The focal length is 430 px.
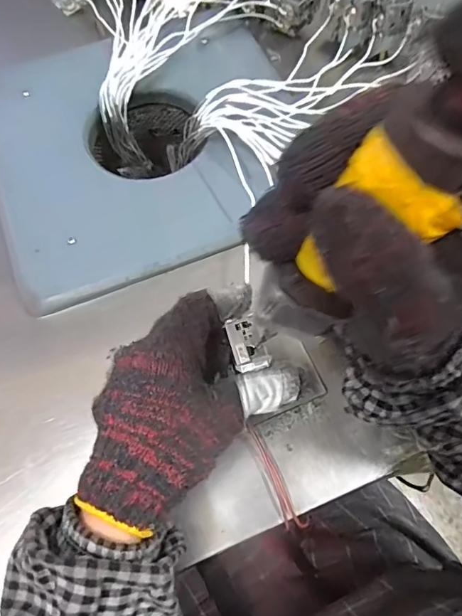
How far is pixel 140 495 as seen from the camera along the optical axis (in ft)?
0.739

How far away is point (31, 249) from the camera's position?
39.9cm

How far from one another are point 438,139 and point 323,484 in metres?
0.270

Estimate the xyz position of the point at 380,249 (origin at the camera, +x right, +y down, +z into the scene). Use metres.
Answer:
(0.048, -0.019, 0.139)

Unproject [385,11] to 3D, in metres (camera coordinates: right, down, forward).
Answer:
(0.172, -0.328, 0.485)

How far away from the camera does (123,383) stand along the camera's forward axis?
0.248 m

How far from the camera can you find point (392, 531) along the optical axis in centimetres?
51.0

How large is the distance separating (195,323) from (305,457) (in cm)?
14.9

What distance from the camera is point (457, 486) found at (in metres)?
0.289

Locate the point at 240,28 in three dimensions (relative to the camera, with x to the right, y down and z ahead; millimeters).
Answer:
(12, -328, 518)

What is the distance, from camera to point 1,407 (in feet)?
1.857

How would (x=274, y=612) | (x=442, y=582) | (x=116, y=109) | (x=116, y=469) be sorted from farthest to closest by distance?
(x=116, y=109)
(x=274, y=612)
(x=442, y=582)
(x=116, y=469)

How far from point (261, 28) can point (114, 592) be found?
0.595 m

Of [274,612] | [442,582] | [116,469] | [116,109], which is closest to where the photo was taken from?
[116,469]

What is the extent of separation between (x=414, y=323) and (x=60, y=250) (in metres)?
0.339

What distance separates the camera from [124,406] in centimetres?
23.9

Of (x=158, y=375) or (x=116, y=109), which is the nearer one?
(x=158, y=375)

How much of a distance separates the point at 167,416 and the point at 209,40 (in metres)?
0.463

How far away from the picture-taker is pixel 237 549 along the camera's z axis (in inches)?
20.37

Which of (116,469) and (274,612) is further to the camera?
(274,612)

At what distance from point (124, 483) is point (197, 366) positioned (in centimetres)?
7.3

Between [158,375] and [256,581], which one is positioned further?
[256,581]

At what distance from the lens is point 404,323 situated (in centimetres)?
15.1
